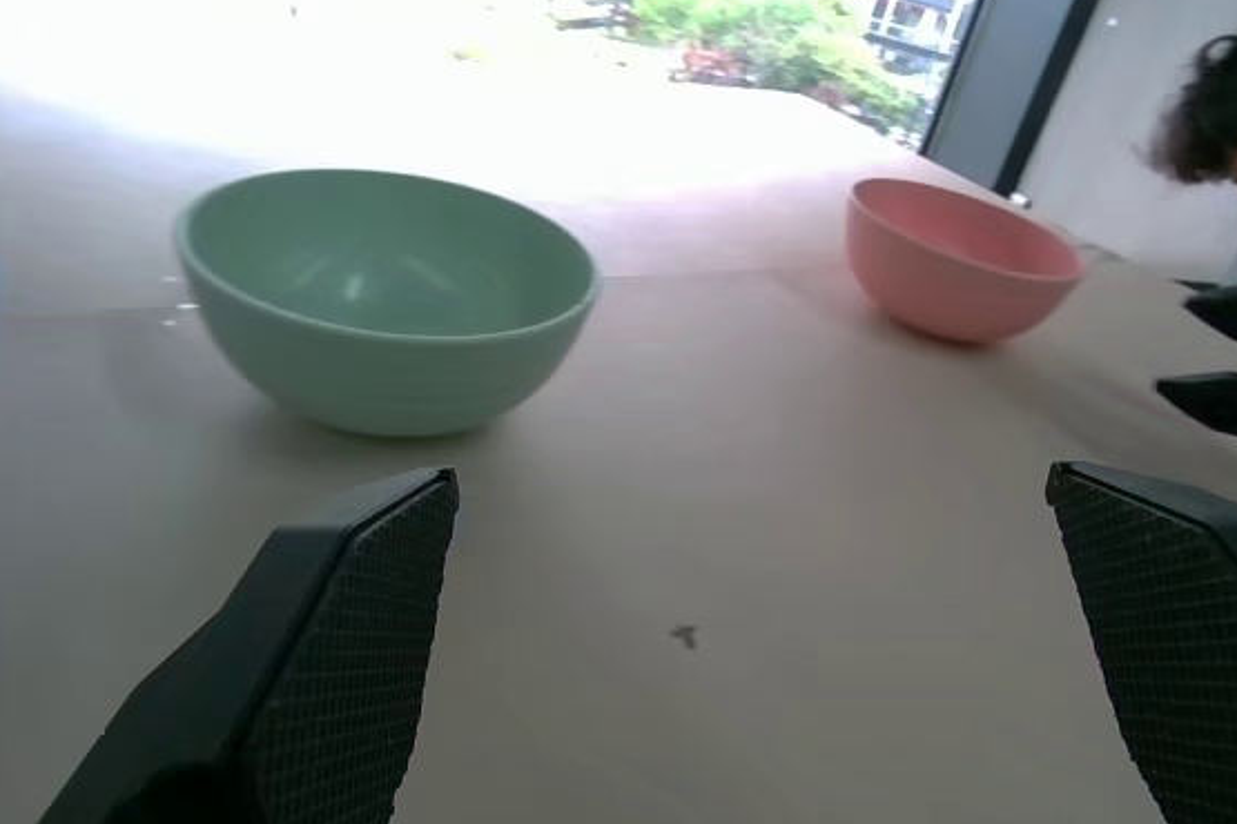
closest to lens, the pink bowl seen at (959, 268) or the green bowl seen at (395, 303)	the green bowl
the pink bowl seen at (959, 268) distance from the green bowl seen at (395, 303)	10.3 inches
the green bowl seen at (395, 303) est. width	4.2 inches
